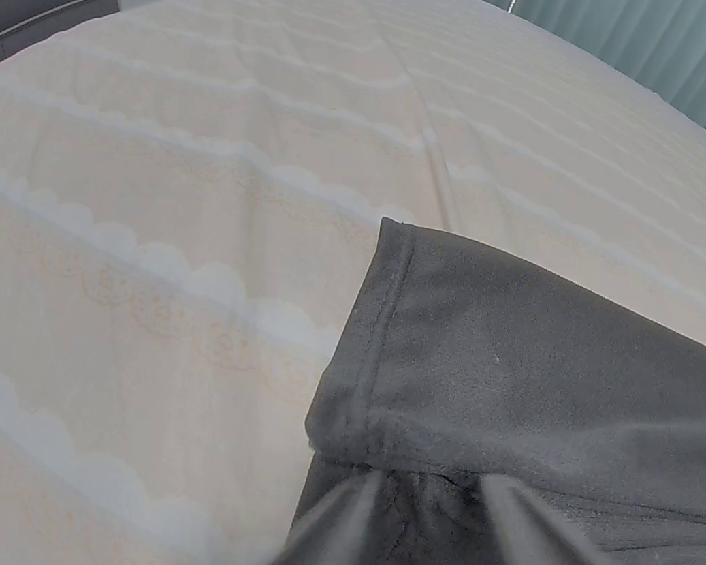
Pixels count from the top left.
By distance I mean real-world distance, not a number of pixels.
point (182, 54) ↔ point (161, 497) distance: 13 inches
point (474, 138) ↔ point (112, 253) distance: 9 inches
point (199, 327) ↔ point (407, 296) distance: 3 inches
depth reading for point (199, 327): 5 inches
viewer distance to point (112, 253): 6 inches
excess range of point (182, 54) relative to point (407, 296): 5 inches
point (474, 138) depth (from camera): 10 inches
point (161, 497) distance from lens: 4 inches
